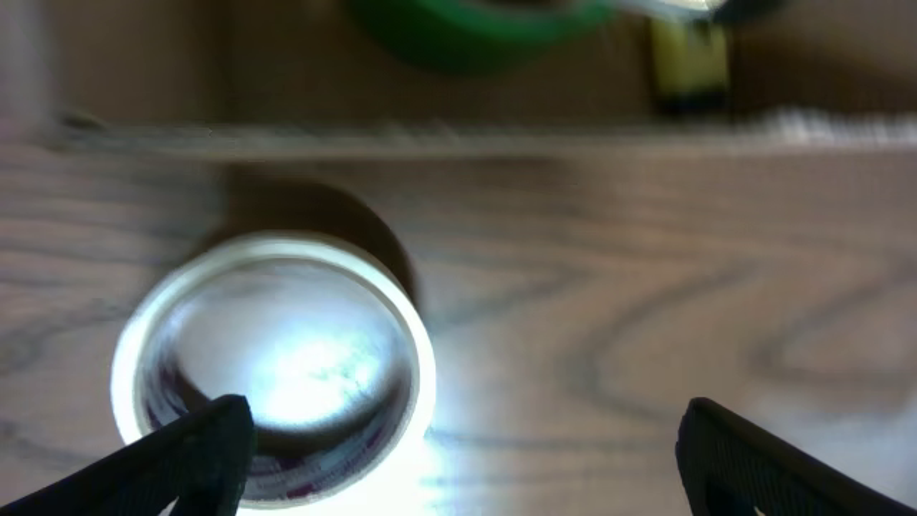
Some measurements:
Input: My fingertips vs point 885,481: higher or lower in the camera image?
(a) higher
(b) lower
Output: (a)
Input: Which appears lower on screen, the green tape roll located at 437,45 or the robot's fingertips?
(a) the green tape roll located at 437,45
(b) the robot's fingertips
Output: (b)
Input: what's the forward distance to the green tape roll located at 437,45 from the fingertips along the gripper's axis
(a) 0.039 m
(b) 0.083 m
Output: (b)
